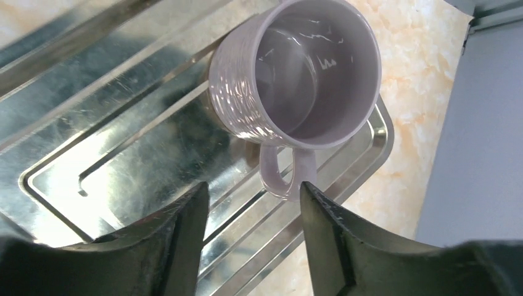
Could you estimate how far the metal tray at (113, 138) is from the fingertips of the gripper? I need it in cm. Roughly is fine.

12

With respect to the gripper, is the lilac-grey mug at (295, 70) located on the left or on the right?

right

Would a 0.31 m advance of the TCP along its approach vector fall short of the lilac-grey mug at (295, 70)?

No.

